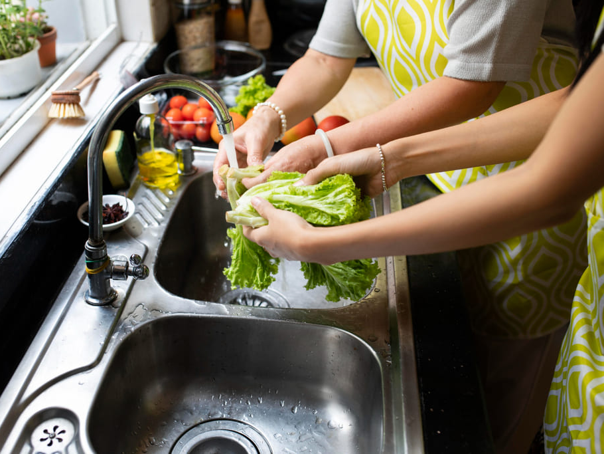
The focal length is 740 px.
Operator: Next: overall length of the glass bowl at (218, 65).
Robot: 0.23m.
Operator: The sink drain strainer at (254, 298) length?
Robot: 0.12m.
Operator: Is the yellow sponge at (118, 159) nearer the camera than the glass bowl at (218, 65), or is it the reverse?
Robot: The yellow sponge.
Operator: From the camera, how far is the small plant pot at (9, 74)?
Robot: 1.28m.
